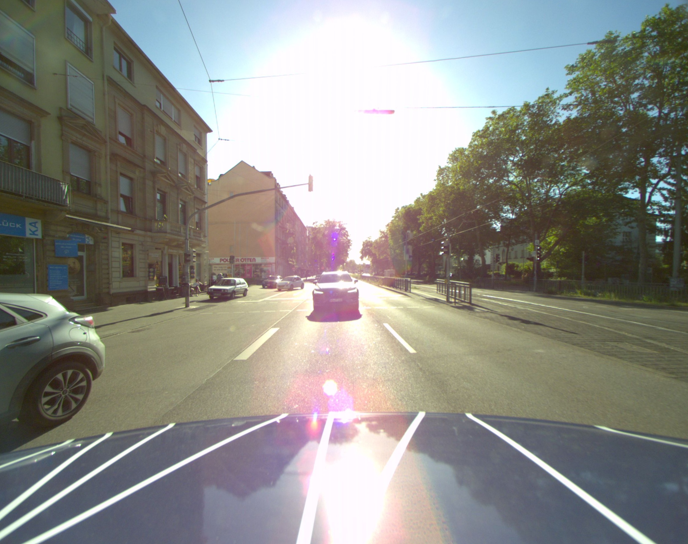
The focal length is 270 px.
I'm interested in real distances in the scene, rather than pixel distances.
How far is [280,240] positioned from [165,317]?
4222cm

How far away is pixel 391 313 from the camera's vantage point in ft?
35.6

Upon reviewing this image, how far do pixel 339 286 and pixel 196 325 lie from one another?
5.61m

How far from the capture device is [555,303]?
45.5 ft

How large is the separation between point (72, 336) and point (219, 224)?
5176 cm

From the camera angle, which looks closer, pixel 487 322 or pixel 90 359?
pixel 90 359

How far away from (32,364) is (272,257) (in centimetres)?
4753

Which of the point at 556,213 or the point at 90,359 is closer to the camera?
the point at 90,359

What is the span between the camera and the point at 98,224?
1182 centimetres

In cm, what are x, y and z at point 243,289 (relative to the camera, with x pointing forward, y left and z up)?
(1947, 754, -131)

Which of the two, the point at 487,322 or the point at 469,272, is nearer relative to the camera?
the point at 487,322

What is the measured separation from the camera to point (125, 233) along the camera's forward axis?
13.5m

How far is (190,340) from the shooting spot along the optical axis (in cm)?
707

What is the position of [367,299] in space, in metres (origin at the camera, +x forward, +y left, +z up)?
(16.30, -1.38, -1.70)

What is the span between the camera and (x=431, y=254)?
225ft

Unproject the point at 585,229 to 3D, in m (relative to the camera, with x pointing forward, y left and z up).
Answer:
(36.74, -31.50, 5.54)

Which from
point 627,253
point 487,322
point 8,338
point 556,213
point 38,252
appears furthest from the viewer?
point 627,253

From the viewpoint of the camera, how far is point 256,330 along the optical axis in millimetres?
8278

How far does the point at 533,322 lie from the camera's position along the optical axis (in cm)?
851

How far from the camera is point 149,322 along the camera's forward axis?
9.76 metres

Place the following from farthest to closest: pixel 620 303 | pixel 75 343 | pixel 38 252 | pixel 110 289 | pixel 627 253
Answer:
pixel 627 253
pixel 620 303
pixel 110 289
pixel 38 252
pixel 75 343

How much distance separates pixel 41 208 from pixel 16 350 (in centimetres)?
1051

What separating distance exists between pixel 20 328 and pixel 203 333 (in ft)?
18.3
